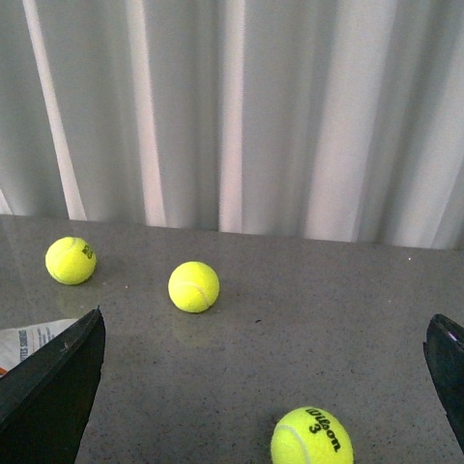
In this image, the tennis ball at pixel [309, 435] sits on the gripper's right.
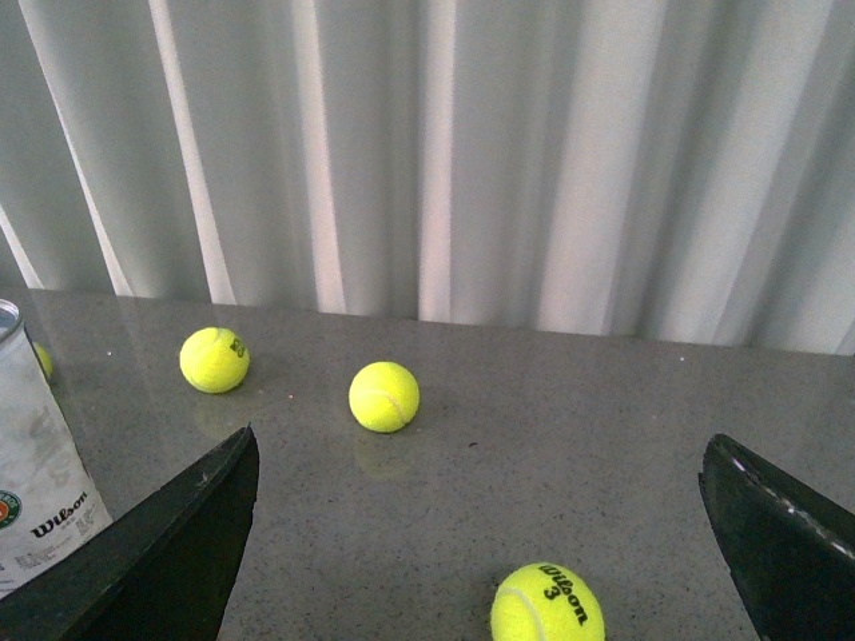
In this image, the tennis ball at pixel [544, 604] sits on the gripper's right.
